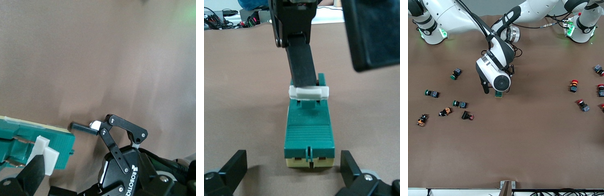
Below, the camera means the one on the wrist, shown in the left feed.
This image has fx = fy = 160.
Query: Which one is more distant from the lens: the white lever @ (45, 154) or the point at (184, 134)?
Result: point at (184, 134)
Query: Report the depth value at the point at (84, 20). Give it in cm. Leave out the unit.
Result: 21.5
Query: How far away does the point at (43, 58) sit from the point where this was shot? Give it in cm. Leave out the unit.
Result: 19.3
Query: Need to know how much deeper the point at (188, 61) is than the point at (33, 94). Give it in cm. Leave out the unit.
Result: 16.8
